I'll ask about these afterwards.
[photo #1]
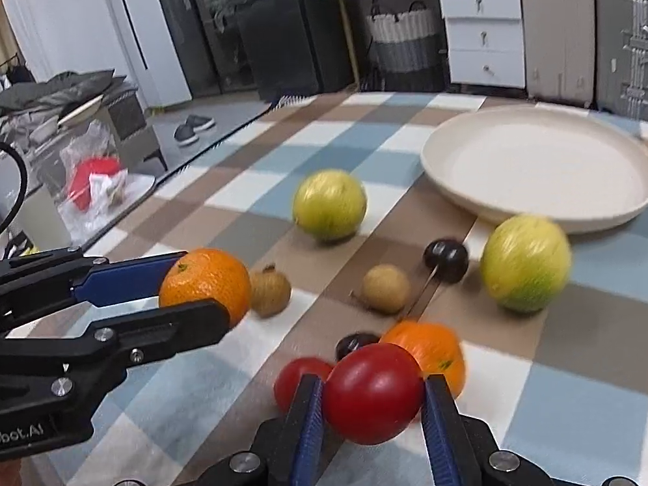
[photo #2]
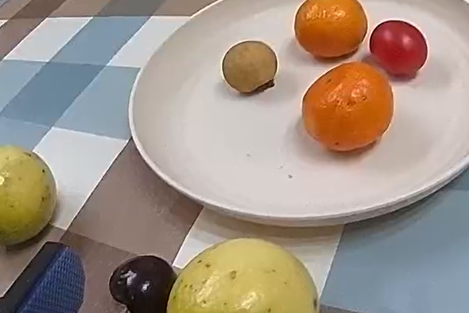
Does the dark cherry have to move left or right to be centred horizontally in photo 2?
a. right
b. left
a. right
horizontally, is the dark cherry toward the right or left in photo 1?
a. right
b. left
a. right
